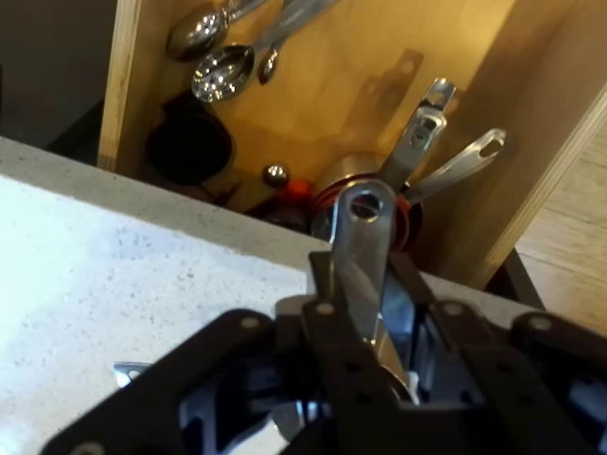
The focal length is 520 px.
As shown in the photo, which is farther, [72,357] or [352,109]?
[352,109]

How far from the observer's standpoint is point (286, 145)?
40.2 cm

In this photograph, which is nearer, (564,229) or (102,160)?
(102,160)

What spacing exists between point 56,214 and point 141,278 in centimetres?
5.6

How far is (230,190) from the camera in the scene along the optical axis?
1.386ft

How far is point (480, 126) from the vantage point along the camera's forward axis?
384 millimetres

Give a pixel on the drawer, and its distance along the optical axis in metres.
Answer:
(458, 20), 0.349 metres

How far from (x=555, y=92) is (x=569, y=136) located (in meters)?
0.042

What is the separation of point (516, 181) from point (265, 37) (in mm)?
189

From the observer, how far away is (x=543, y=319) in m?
0.127

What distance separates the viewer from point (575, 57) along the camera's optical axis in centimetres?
31.8

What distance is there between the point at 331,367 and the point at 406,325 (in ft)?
0.181

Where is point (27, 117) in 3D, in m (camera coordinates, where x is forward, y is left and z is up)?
(0.329, 0.181, 0.072)

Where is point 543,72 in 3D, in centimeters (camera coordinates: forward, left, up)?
(34.7, -15.3, 9.9)

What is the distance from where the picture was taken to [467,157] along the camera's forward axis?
340mm

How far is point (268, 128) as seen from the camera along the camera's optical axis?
395 millimetres

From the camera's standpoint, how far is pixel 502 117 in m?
0.379
